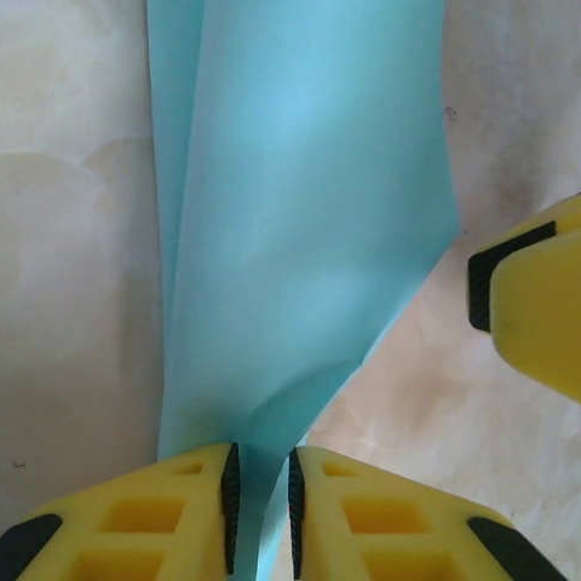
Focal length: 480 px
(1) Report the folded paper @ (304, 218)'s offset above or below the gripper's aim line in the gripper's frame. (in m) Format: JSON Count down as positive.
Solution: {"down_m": -0.042}
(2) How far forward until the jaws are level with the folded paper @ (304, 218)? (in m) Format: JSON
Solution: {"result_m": 0.028}
